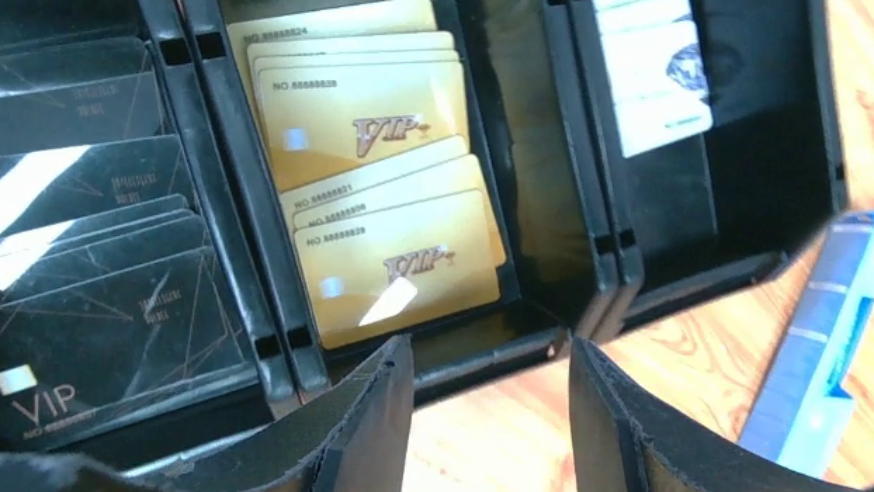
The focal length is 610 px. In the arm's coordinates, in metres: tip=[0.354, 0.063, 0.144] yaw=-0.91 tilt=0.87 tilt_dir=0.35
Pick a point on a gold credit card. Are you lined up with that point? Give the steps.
Gold credit card: at (395, 263)
Where the gripper would land, going straight down: (386, 295)
Gap right in the picture ≈ 0.003 m
Gap up in the picture ≈ 0.014 m
Picture right, in the arm's axes = (cos(yaw), sin(yaw)) = (cos(-0.91), sin(-0.91)) = (0.614, -0.790)
Picture up, in the arm's axes = (-sin(yaw), cos(yaw)) = (0.790, 0.614)
Move = gap right × picture right + gap up × picture up = 0.003 × (0.614, -0.790) + 0.014 × (0.790, 0.614) = (0.013, 0.006) m
Target = tip + move = (0.354, 0.063) + (0.013, 0.006) = (0.367, 0.069) m
Length of the move = √(0.013² + 0.006²) = 0.014 m
Lined up (within 0.02 m)? 0.014 < 0.02, so yes
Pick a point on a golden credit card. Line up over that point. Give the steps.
Golden credit card: at (448, 179)
Where the gripper would land, going straight down: (386, 295)
Gap right in the picture ≈ 0.027 m
Gap up in the picture ≈ 0.053 m
Picture right, in the arm's axes = (cos(yaw), sin(yaw)) = (cos(-0.91), sin(-0.91)) = (0.614, -0.790)
Picture up, in the arm's axes = (-sin(yaw), cos(yaw)) = (0.790, 0.614)
Move = gap right × picture right + gap up × picture up = 0.027 × (0.614, -0.790) + 0.053 × (0.790, 0.614) = (0.058, 0.011) m
Target = tip + move = (0.354, 0.063) + (0.058, 0.011) = (0.412, 0.074) m
Length of the move = √(0.058² + 0.011²) = 0.059 m
Lined up before moving (within 0.02 m)? 0.059 ≥ 0.02, so no
